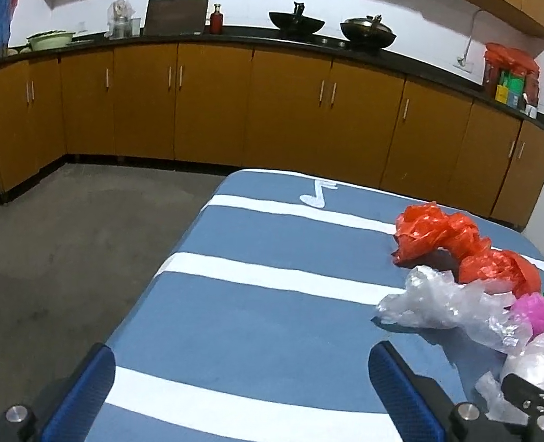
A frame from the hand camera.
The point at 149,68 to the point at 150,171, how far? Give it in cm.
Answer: 60.1 cm
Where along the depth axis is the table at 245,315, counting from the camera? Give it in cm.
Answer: 22.6 cm
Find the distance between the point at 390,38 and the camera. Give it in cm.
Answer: 146.8 cm
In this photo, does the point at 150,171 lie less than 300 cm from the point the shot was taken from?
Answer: yes
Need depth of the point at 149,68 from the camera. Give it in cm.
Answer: 144.3 cm
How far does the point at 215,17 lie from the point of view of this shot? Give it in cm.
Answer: 170.2 cm
